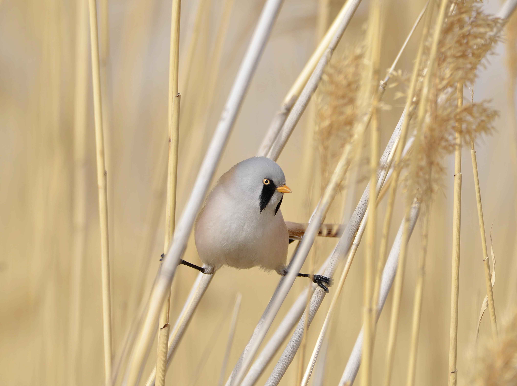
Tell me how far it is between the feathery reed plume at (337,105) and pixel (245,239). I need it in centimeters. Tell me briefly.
My estimate is 17.1 cm.
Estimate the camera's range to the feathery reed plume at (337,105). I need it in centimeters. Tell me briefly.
It's 38.0 cm away.
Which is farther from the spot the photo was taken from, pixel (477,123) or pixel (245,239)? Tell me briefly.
Pixel (245,239).
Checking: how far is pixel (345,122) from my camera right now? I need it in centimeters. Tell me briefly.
The depth is 37.8 cm.
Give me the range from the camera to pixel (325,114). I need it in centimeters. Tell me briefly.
The depth is 38.2 cm.
